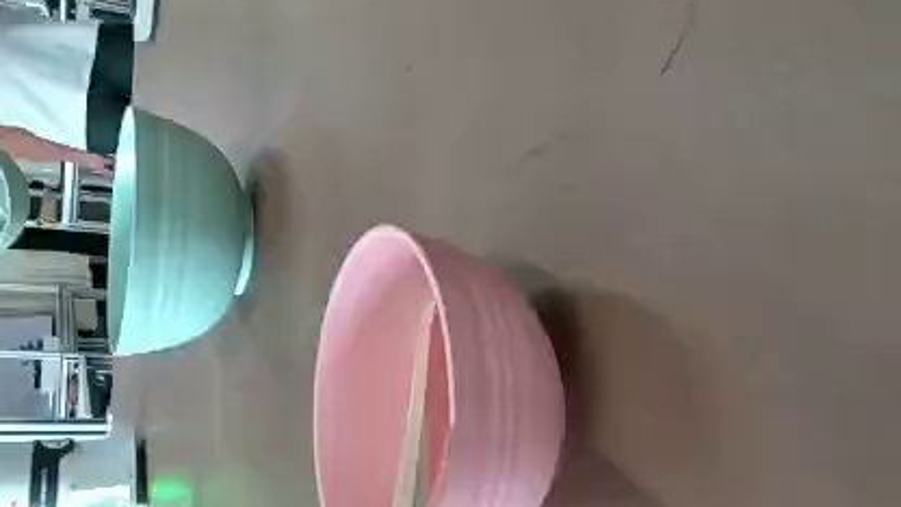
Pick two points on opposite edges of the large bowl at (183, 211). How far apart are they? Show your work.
True size ≈ 16.5 cm
Edge pixels: (180, 126), (180, 343)
Size in the image = 343 - 126 = 217 px
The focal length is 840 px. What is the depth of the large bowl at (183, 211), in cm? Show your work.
Distance = focal length · true size / size in the image = 840 · 16.5 / 217 = 63.9 cm
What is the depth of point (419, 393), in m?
0.211
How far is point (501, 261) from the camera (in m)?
0.316
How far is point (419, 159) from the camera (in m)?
0.389
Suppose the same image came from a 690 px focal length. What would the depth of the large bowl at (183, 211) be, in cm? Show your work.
Distance = focal length · true size / size in the image = 690 · 16.5 / 217 = 52.5 cm
